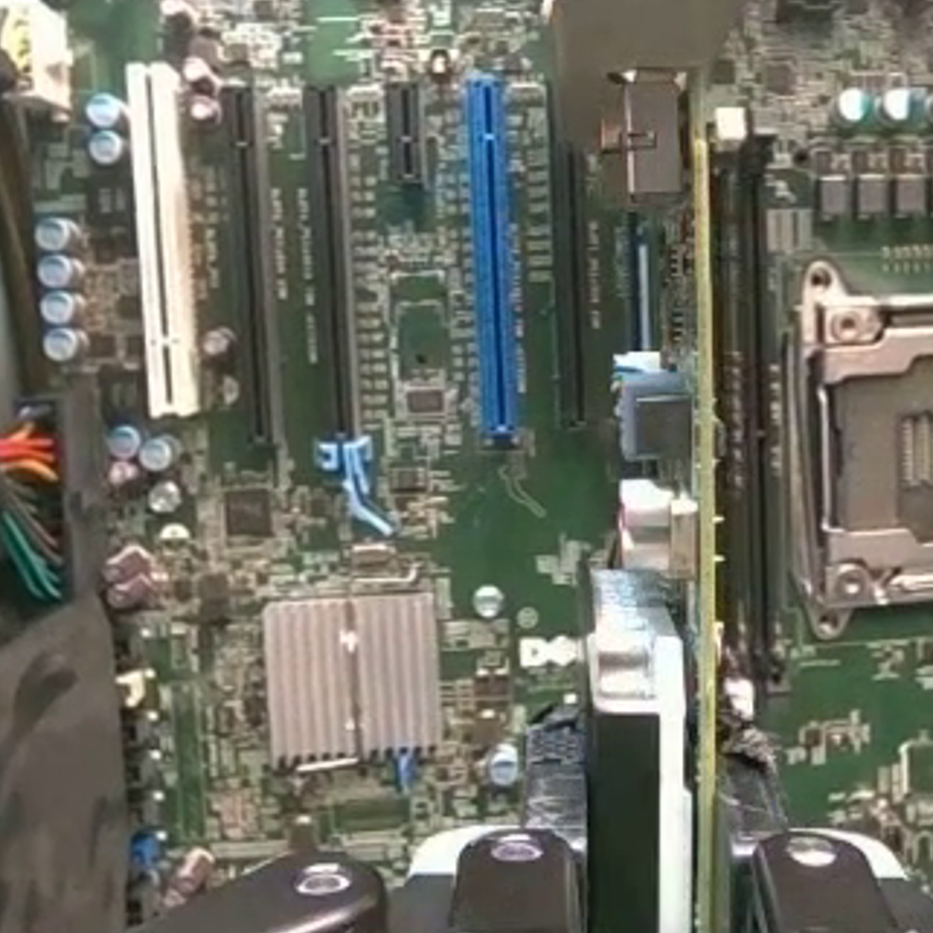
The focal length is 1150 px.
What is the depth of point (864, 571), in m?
0.31
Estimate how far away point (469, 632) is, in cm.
30.7
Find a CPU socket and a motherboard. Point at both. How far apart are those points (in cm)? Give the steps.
CPU socket: at (922, 396), depth ≈ 31.1 cm
Motherboard: at (373, 324), depth ≈ 29.8 cm
Gap across the image ≈ 14.8 cm
Depth gap = 31.1 - 29.8 = 1.3 cm
Total distance = √(gap across the image² + depth gap²) = √(14.8² + 1.3²) = 14.9 cm
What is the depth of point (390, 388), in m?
0.30
